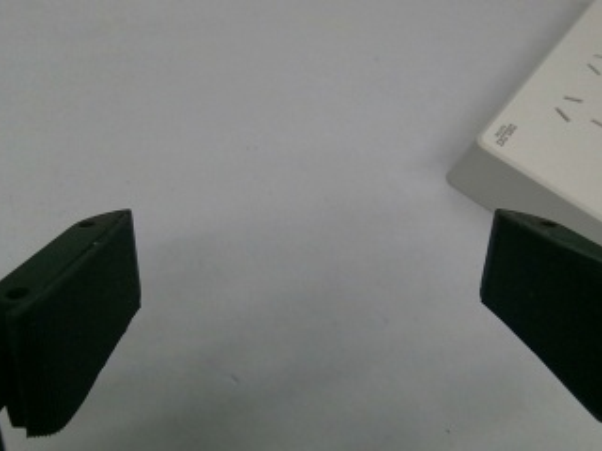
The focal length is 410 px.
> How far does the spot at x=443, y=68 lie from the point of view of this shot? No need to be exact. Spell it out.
Nine inches.
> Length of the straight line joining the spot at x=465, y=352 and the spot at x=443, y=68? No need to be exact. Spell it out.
Six inches.
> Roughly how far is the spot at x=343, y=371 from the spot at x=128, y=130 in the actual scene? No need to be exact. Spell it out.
Five inches.
